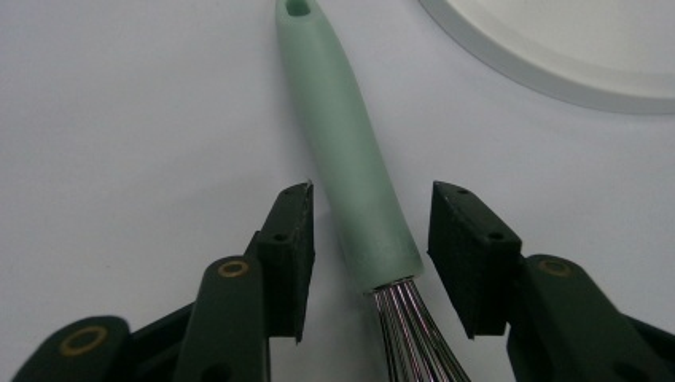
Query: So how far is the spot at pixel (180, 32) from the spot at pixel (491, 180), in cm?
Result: About 14.3cm, straight-line.
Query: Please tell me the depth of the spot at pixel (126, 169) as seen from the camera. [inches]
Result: Estimated at 5.2in.
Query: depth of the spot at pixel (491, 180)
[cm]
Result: The camera is 13.4cm from the spot at pixel (491, 180).
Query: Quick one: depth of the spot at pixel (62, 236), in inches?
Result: About 4.9in.
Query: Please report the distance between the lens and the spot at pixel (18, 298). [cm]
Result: The depth is 11.8cm.
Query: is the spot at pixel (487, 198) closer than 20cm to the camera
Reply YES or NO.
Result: YES
